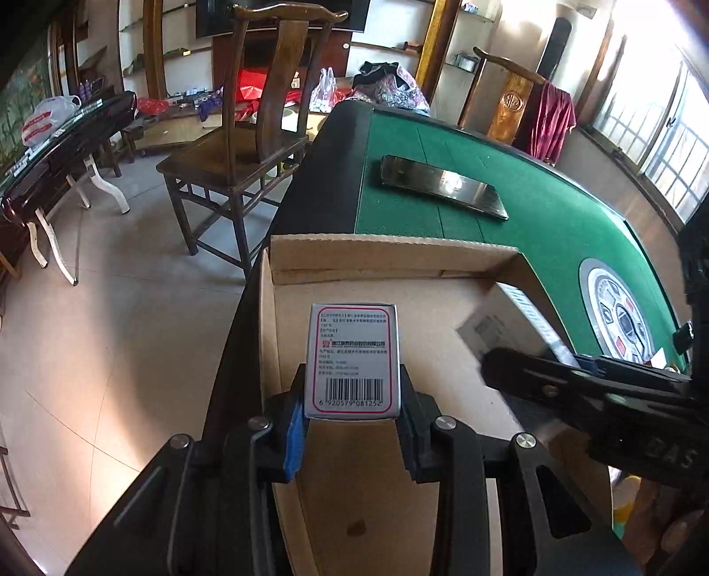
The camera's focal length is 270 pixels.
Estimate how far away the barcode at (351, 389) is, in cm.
9.5
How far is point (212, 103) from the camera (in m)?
1.358
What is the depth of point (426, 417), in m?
0.081
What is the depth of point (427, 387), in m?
0.152
